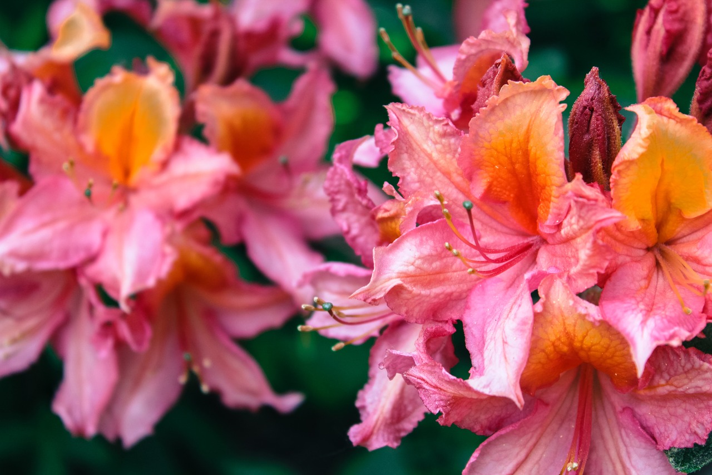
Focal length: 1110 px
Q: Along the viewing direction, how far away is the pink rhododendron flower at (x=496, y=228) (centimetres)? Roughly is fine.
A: The pink rhododendron flower at (x=496, y=228) sits about 22 centimetres away.
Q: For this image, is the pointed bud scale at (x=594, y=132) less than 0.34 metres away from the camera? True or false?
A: True.
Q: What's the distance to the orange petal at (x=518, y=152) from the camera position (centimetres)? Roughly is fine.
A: Its depth is about 21 centimetres.
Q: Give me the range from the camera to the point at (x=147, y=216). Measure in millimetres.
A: I'd estimate 271 millimetres.
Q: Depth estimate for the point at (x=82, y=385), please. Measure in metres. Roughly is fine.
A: Depth: 0.29 metres.
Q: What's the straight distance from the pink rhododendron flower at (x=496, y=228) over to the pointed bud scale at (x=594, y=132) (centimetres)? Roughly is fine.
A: The distance is about 3 centimetres.
